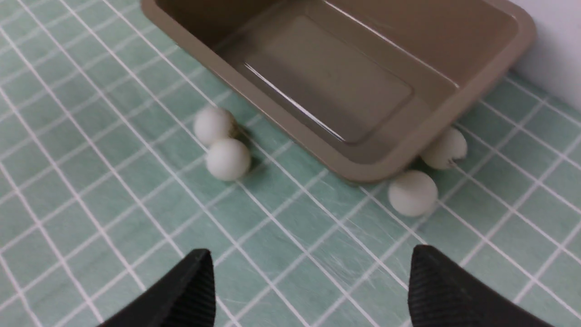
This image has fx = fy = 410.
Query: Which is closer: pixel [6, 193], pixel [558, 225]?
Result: The closer one is pixel [558, 225].
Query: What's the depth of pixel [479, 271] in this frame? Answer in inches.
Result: Estimated at 11 inches.
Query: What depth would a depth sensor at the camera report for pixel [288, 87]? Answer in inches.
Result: 14 inches.
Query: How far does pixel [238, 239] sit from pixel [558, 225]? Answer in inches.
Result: That's roughly 9 inches.
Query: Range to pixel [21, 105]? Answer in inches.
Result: I'd estimate 14 inches.
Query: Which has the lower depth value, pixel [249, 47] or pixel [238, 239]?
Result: Pixel [238, 239] is closer.
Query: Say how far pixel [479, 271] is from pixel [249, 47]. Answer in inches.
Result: I get 10 inches.
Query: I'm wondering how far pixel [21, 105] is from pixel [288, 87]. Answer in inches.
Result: It comes to 9 inches.
